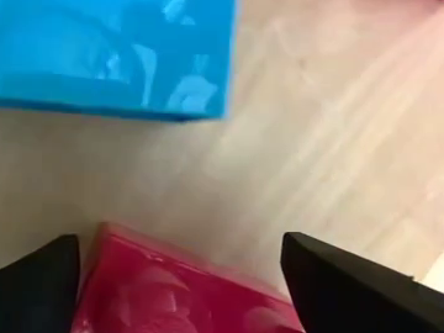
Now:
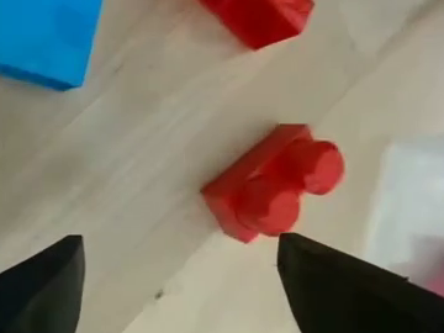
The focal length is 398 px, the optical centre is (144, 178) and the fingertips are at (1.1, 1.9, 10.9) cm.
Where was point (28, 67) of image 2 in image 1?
[133, 105]
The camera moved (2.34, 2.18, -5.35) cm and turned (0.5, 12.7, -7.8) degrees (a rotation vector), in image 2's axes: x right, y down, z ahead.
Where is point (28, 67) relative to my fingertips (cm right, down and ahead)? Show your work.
In image 1: (133, 105)
Lens distortion: small
Corrected for the turn = (133, 105) rotated by (-0.5, -12.7, 7.8) degrees = (53, 100)
Shift in y = 100 - 67 = 33 px
Pixels from centre = 100 - 178 = -78 px
Depth = (focal length × move down - pixels from centre × move ahead) / shift = (398 × 2.18 - (-78) × (-5.35)) / 33 = (867.64 - 417.3) / 33 = 450.34 / 33 = 13.6 cm
Right of the camera = (x - centre x) × depth / focal length = (28 - 144) × 13.6 / 398 = -4.0 cm
Down from the camera = (y - centre y) × depth / focal length = (67 - 178) × 13.6 / 398 = -3.8 cm
From the fingertips = (right, down, depth) - fingertips = (-4.0, -3.8, 13.6) - (1.1, 1.9, 10.9) = (-5.1, -5.7, 2.7) cm
Between the fingers? no
